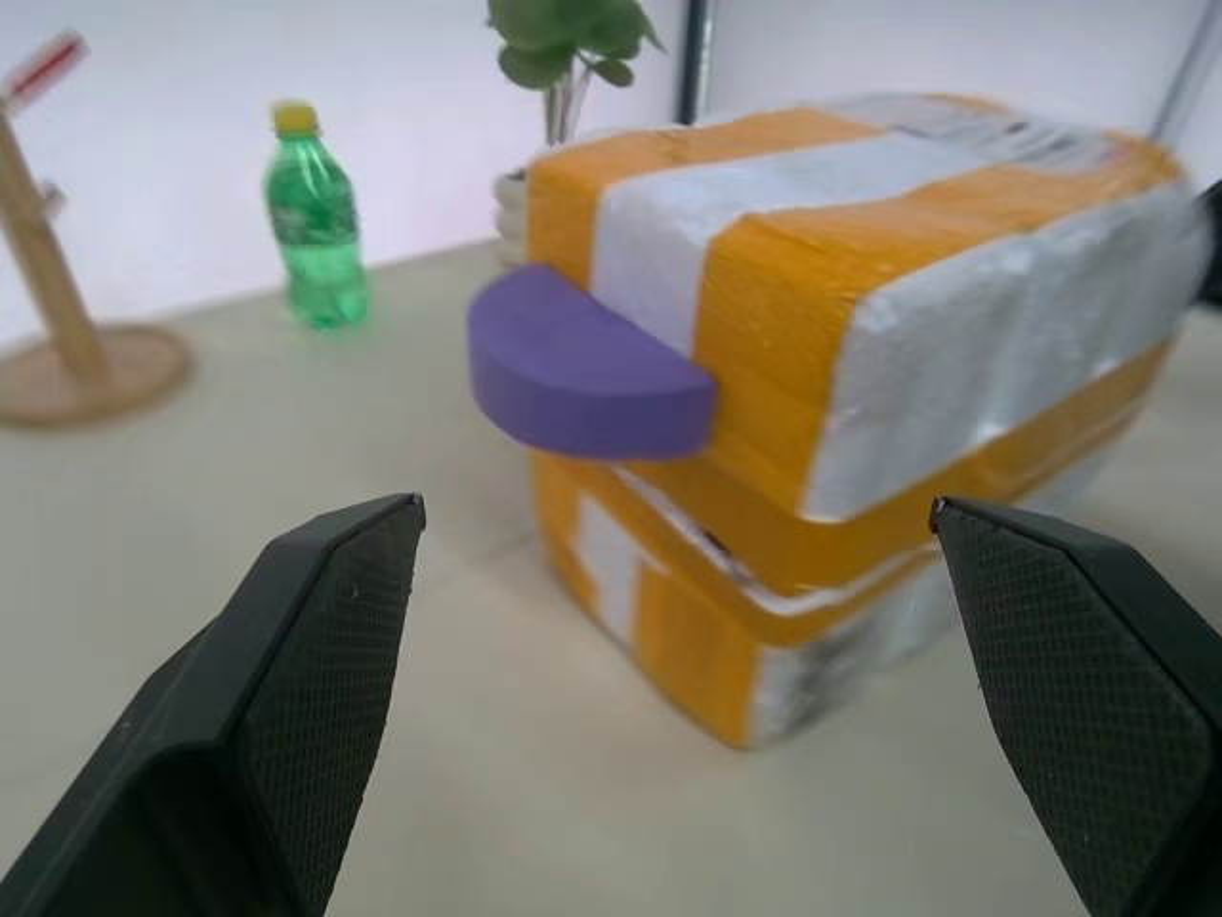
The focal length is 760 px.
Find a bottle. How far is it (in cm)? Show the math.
Position in the image: (312, 205)
Opposite edges: (288, 101), (338, 325)
Size in the image = sqrt((338 - 288)**2 + (325 - 101)**2) = 230 px
Real size ~ 16.9 cm
Depth = focal length * real size / size in the image = 760 * 16.9 / 230 = 55.8 cm
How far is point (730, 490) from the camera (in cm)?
23.5
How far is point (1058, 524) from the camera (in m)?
0.084
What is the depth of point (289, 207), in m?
0.567
